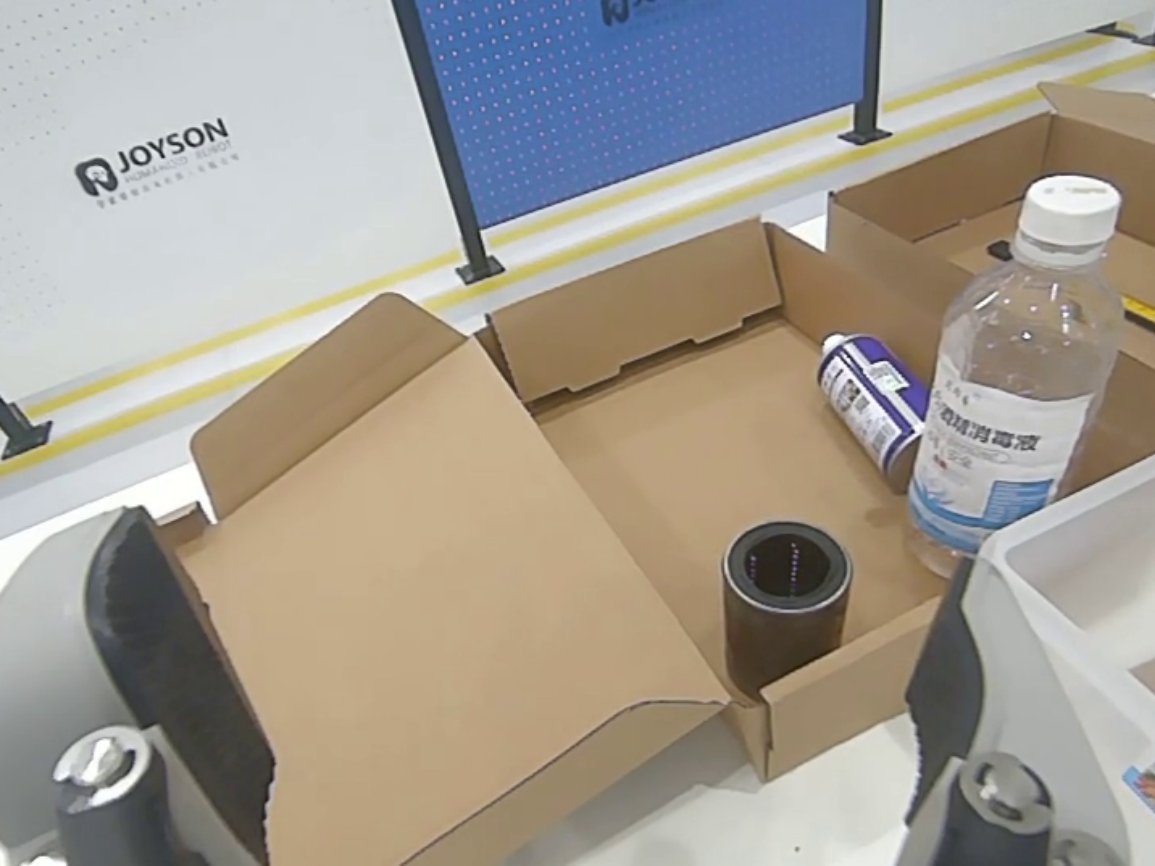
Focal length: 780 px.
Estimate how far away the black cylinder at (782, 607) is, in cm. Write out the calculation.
Physical size ≈ 4.6 cm
Opposite edges: (725, 607), (846, 607)
Size in pixels = 846 − 725 = 121 px
Distance from the camera = focal length × physical size / size in pixels = 780 × 4.6 / 121 = 29.7 cm
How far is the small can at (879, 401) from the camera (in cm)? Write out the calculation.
Physical size ≈ 4.4 cm
Opposite edges: (847, 426), (914, 375)
Size in pixels = √((914 − 847)² + (426 − 375)²) = 84 px
Distance from the camera = focal length × physical size / size in pixels = 780 × 4.4 / 84 = 40.9 cm
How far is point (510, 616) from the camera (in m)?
0.344
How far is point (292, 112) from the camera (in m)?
2.077
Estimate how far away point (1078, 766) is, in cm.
8.7
